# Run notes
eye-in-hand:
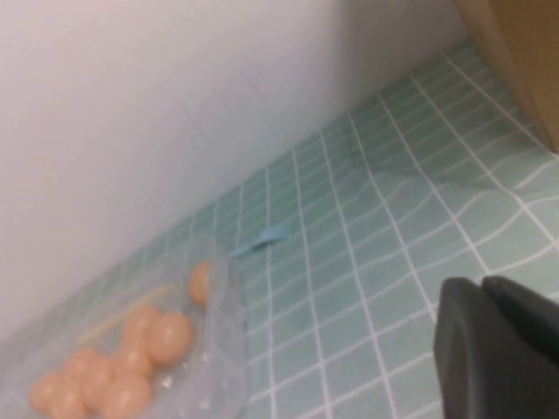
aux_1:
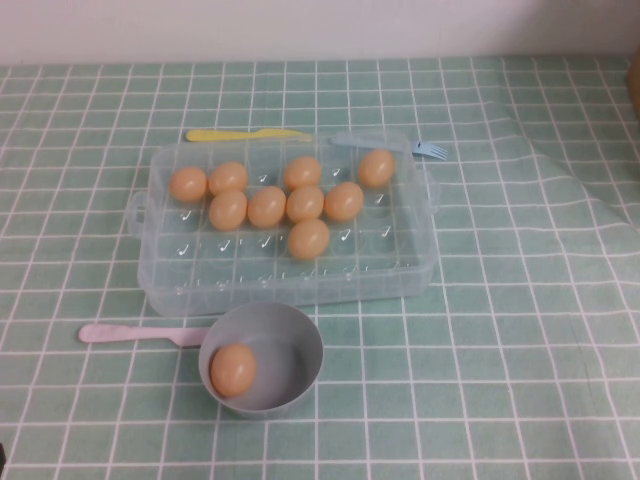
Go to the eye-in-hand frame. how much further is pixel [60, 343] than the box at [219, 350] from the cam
21.5 cm

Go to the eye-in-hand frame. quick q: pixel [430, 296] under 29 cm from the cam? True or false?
false

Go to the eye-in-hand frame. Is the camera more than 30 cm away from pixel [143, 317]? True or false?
true

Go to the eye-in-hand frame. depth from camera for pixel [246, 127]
78.6 cm

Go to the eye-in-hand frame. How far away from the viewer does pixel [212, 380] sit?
43.7 cm

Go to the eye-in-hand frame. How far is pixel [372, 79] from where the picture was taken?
75.7 cm

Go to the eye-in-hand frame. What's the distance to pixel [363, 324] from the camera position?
41.9 cm

